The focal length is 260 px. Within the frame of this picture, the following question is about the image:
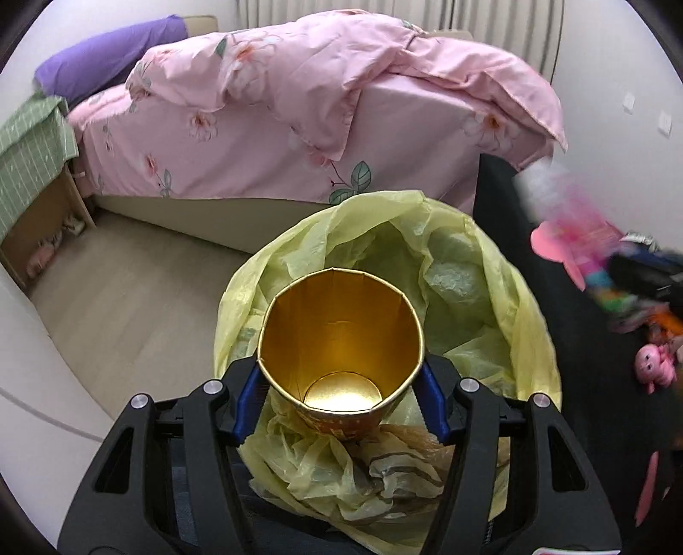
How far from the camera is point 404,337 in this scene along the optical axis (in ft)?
0.357

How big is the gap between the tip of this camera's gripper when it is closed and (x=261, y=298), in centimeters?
5.1

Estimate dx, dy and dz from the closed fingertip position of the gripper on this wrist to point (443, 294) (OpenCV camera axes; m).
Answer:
(0.089, -0.017, 0.079)

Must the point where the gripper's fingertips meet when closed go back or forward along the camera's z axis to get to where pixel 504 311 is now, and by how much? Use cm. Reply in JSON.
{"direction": "forward", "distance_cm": 3.0}

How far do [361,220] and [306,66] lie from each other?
0.297 metres

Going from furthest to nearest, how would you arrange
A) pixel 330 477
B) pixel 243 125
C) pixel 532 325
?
pixel 243 125 → pixel 532 325 → pixel 330 477

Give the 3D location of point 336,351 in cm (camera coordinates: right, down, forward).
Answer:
(-0.1, 4.4, 14.3)

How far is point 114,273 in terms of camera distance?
769 mm

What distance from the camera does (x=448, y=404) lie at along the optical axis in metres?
0.068

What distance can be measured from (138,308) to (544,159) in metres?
1.148

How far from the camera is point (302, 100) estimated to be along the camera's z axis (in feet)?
1.099

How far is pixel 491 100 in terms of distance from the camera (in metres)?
0.320

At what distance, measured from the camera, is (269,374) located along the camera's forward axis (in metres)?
0.086

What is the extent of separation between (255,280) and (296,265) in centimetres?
2.6

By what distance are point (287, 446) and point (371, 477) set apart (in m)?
0.040

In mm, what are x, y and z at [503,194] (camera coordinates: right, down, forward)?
(197, -94, 258)

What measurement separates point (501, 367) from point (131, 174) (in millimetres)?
1104

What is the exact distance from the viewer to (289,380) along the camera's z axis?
4.58 inches

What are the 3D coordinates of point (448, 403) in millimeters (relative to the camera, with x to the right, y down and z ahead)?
(34, 40, 68)

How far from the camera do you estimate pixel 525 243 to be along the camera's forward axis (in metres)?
0.201

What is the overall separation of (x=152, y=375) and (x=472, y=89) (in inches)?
39.41

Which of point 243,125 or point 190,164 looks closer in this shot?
point 243,125

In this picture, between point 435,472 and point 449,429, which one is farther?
point 435,472

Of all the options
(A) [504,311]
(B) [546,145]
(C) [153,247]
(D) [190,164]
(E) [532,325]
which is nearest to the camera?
(E) [532,325]

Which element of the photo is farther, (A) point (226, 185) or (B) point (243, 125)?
(A) point (226, 185)

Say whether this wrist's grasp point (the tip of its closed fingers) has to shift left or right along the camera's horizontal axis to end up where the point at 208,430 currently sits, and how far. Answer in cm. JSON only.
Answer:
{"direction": "left", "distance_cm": 3.4}

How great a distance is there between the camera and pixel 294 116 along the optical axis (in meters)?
0.359
